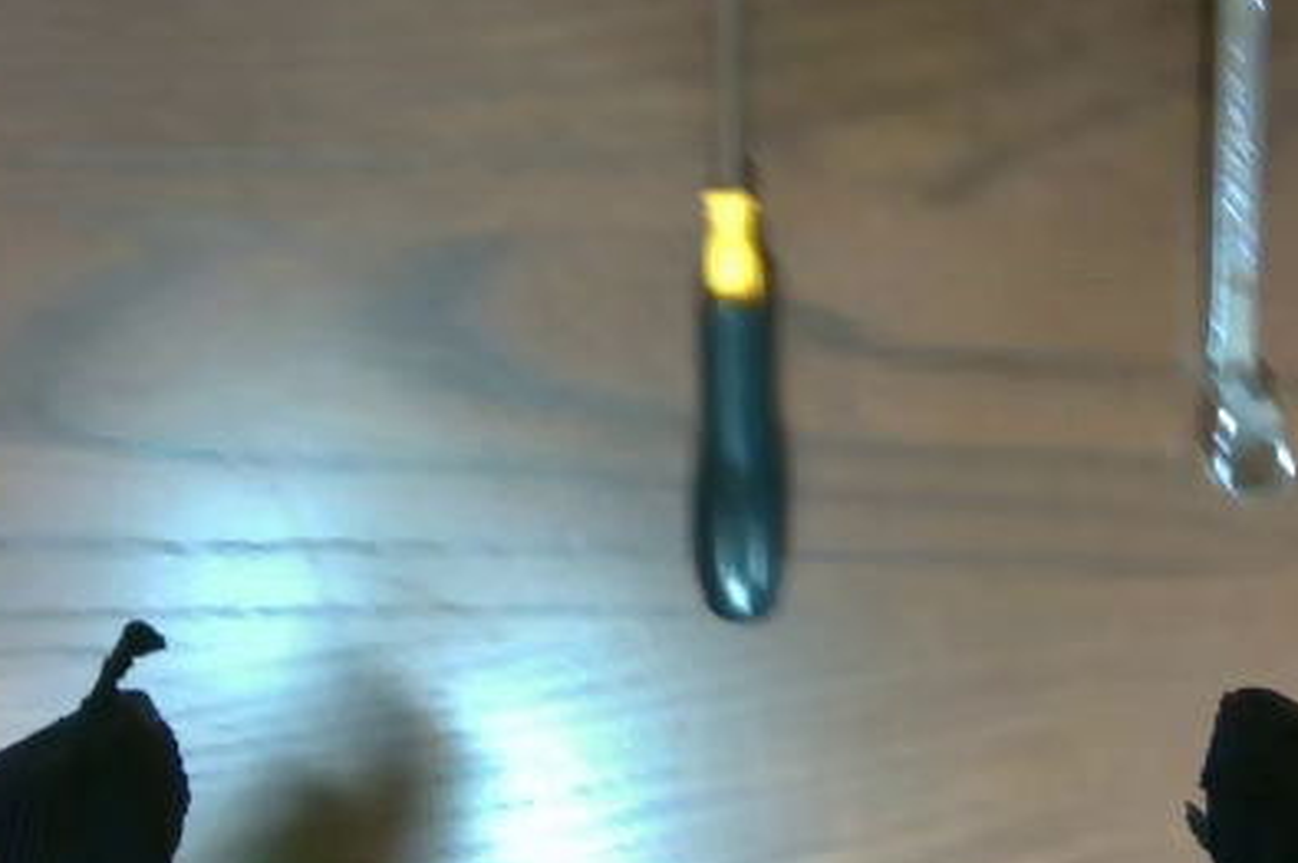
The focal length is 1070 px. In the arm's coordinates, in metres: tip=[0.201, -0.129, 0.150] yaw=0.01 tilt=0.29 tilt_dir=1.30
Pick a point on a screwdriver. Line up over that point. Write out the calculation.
Screwdriver: at (739, 495)
Spot straight below the gripper: (628, 429)
Gap right in the picture ≈ 0.025 m
Gap up in the picture ≈ -0.012 m
Picture right, in the arm's axes = (cos(yaw), sin(yaw)) = (cos(0.01), sin(0.01)) = (1.000, 0.010)
Picture up, in the arm's axes = (-sin(yaw), cos(yaw)) = (-0.010, 1.000)
Move = gap right × picture right + gap up × picture up = 0.025 × (1.000, 0.010) + (-0.012) × (-0.010, 1.000) = (0.025, -0.012) m
Goal = tip + move = (0.201, -0.129) + (0.025, -0.012) = (0.226, -0.141) m
Distance to move = √(0.025² + (-0.012)²) = 0.028 m
Already lined up (within 0.02 m)? 0.028 ≥ 0.02, so no
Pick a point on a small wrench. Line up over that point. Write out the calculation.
Small wrench: at (1253, 462)
Spot straight below the gripper: (628, 429)
Gap right in the picture ≈ 0.149 m
Gap up in the picture ≈ -0.005 m
Picture right, in the arm's axes = (cos(yaw), sin(yaw)) = (cos(0.01), sin(0.01)) = (1.000, 0.010)
Picture up, in the arm's axes = (-sin(yaw), cos(yaw)) = (-0.010, 1.000)
Move = gap right × picture right + gap up × picture up = 0.149 × (1.000, 0.010) + (-0.005) × (-0.010, 1.000) = (0.149, -0.004) m
Goal = tip + move = (0.201, -0.129) + (0.149, -0.004) = (0.350, -0.133) m
Distance to move = √(0.149² + (-0.004)²) = 0.149 m
Already lined up (within 0.02 m)? 0.149 ≥ 0.02, so no
